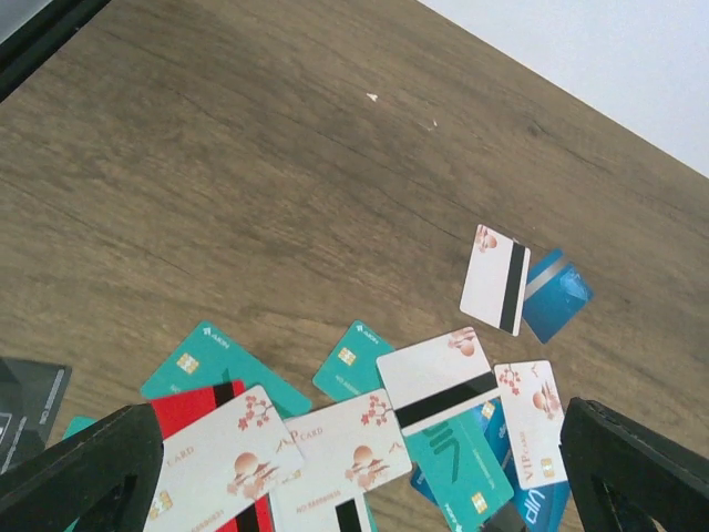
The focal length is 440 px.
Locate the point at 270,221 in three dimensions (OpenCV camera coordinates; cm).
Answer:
(-6.2, -3.5, 30.8)

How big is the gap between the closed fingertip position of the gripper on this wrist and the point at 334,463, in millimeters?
185

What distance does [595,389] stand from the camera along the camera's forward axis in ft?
1.147

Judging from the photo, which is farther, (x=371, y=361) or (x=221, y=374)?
(x=371, y=361)

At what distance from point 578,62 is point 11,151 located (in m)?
0.518

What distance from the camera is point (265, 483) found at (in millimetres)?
243

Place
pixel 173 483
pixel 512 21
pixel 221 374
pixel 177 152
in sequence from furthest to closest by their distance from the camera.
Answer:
pixel 512 21 > pixel 177 152 > pixel 221 374 > pixel 173 483

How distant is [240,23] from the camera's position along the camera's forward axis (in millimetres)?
368

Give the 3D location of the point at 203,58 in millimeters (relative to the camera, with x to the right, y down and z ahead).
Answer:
(-123, -167, 340)

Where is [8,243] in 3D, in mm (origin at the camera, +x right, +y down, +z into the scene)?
(-201, -15, 246)

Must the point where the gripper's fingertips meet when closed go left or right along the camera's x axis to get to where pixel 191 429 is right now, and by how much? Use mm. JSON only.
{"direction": "left", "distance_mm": 94}

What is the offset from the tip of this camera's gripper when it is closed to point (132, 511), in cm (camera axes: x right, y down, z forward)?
(-4.5, 1.2, -1.2)

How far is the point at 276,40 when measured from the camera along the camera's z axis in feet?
1.227

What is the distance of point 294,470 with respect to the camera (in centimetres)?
25.1

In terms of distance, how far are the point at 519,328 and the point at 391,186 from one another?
0.153 m

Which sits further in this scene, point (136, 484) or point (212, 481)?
point (212, 481)

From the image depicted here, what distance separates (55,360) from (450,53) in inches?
17.10

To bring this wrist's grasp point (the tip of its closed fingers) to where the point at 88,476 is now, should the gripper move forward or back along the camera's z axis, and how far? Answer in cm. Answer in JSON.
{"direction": "back", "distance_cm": 2.5}

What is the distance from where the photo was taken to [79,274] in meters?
0.252

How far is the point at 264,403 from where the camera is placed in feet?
0.849

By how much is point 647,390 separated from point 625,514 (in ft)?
1.172

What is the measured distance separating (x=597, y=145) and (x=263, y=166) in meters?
0.375

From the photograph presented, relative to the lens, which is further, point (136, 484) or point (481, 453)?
point (481, 453)

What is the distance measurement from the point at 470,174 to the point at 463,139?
0.130 feet

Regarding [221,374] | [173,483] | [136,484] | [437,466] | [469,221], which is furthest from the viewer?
[469,221]

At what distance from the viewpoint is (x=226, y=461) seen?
24.1cm

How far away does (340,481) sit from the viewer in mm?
257
